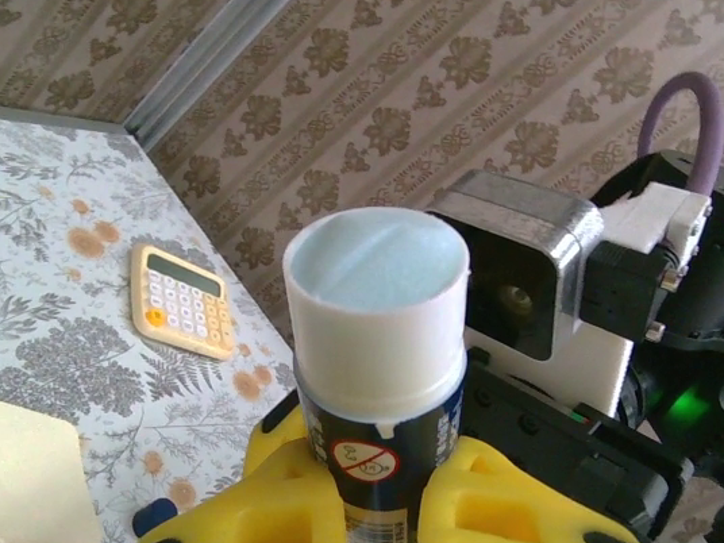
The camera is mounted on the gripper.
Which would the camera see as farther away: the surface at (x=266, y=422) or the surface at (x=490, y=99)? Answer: surface at (x=490, y=99)
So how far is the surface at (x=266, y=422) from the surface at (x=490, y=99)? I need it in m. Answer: 0.630
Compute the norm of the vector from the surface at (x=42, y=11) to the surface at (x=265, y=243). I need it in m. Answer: 0.392
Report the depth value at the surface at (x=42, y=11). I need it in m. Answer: 0.563
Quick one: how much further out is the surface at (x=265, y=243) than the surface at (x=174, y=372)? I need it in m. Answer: 0.264
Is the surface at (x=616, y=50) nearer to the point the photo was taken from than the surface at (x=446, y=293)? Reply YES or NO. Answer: NO
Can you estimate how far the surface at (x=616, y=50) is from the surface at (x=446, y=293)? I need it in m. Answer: 0.706
